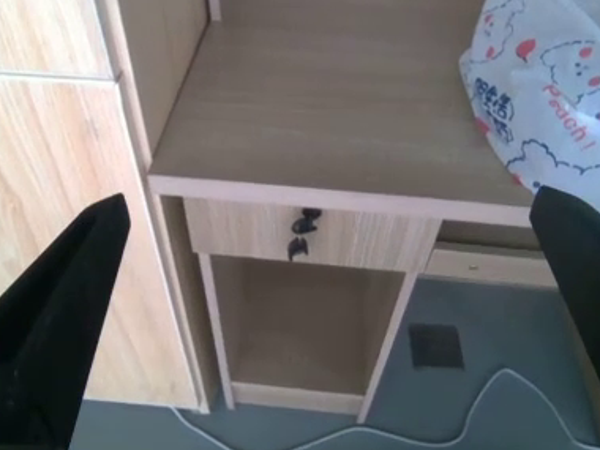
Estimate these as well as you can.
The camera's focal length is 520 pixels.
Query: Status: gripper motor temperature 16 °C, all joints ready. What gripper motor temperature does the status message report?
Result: 16 °C
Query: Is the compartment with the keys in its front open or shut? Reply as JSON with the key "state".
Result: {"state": "shut"}
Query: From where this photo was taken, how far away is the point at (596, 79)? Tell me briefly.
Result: Approximately 17.9 in.
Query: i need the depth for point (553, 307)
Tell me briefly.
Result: 48.1 in, roughly.
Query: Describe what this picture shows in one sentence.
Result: A view between two dark gripper fingers shows a wooden desk with shelving below, a white patterned cloth or bag on top, and a grey floor.
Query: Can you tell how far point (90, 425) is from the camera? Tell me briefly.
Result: 40.6 in, roughly.
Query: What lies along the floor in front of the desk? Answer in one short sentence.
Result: A pale cable lies on the floor in front of the desk.
